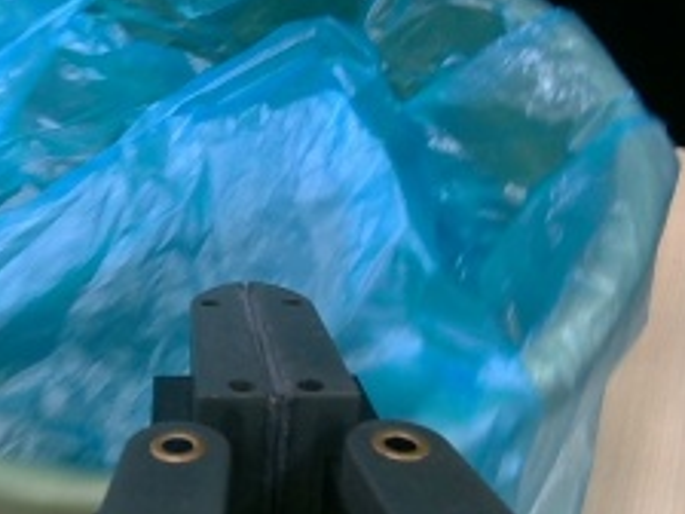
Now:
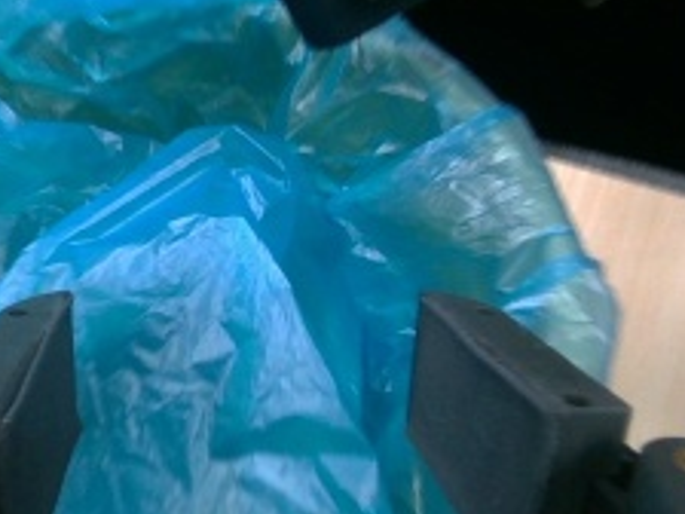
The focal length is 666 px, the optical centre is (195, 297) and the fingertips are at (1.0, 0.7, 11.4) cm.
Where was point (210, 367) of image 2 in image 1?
[316, 205]
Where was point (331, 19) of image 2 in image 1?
out of view
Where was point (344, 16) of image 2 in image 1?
out of view
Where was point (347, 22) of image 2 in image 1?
out of view
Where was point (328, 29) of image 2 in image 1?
out of view
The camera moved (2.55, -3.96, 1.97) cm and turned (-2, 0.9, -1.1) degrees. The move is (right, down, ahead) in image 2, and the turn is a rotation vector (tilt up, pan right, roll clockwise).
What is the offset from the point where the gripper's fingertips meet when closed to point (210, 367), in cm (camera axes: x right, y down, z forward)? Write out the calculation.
Same point in image 1: (316, 205)
Lens distortion: small
With the camera's turn undone = (316, 205) rotated by (2, -0.9, 1.1) degrees = (308, 184)
Shift in y = 184 - 367 = -183 px
Pixels from centre = 184 - 297 = -113 px
Depth = (focal length × move down - pixels from centre × move ahead) / shift = (666 × (-3.96) - (-113) × 1.97) / (-183) = (-2637.36 - (-222.61)) / (-183) = -2414.75 / (-183) = 13.2 cm
Right of the camera = (x - centre x) × depth / focal length = (210 - 195) × 13.2 / 666 = 0.3 cm
Down from the camera = (y - centre y) × depth / focal length = (367 - 297) × 13.2 / 666 = 1.4 cm
Offset = (right, down, depth) - fingertips = (0.3, 1.4, 13.2) - (1.0, 0.7, 11.4) = (-0.7, 0.7, 1.8) cm
Would closing now pinch that exact spot? no
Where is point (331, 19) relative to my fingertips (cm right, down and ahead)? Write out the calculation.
Same point in image 1: out of view, so can't triangulate
Estimated depth ≈ 16.1 cm
Right of the camera = (x - centre x) × depth / focal length = (331 - 195) × 16.1 / 666 = 3.3 cm
Down from the camera = (y - centre y) × depth / focal length = (19 - 297) × 16.1 / 666 = -6.7 cm
Offset = (right, down, depth) - fingertips = (3.3, -6.7, 16.1) - (1.0, 0.7, 11.4) = (2.3, -7.4, 4.7) cm
Would closing now pinch that exact spot? no
